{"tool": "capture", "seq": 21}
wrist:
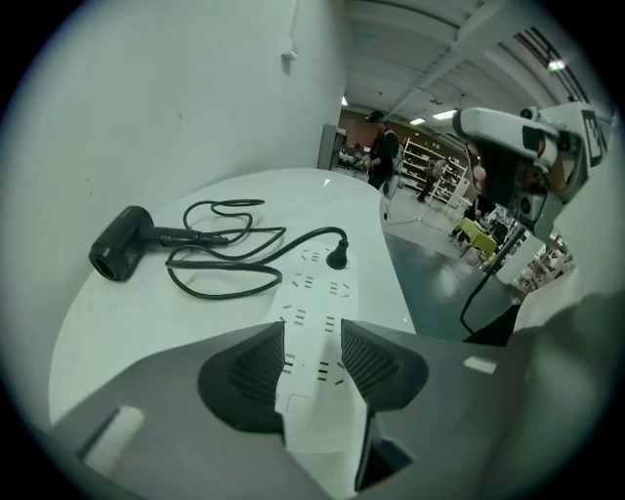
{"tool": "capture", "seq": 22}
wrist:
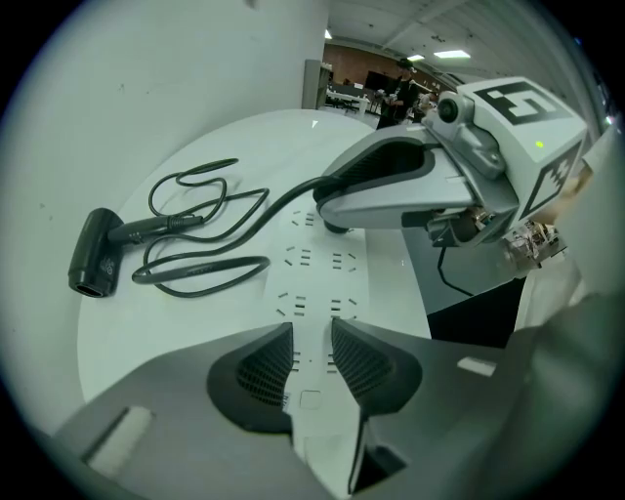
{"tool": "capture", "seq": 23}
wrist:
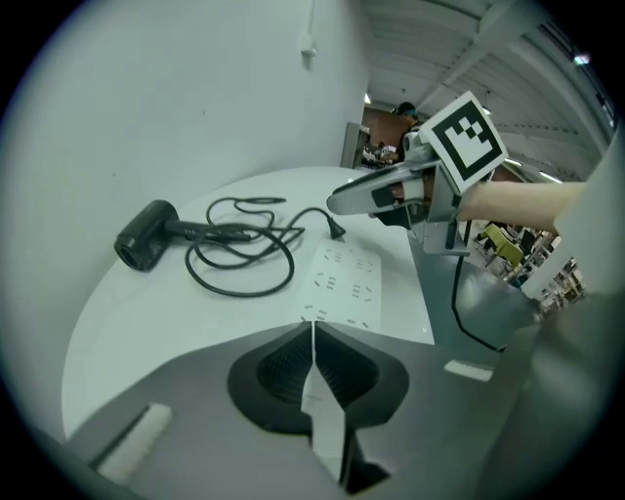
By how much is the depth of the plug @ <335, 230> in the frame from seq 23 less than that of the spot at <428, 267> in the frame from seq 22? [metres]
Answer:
0.81 metres.
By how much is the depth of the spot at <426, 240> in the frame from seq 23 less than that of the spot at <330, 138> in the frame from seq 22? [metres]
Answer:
0.19 metres.
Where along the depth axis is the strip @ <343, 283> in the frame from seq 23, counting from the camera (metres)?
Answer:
0.17 metres.
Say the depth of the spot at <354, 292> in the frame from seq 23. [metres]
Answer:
0.16 metres.
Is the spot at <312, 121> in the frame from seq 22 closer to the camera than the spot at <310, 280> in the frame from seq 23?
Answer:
No.
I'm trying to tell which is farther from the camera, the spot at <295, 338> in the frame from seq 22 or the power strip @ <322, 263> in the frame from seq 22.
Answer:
The power strip @ <322, 263> in the frame from seq 22.
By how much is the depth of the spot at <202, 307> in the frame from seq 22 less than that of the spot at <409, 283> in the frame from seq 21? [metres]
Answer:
1.12 metres.
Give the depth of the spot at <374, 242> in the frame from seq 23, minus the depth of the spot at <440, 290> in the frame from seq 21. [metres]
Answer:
-0.95 metres.
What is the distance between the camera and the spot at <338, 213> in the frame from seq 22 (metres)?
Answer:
0.09 metres.
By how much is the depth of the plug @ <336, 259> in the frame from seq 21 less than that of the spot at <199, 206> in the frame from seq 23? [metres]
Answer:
0.12 metres.
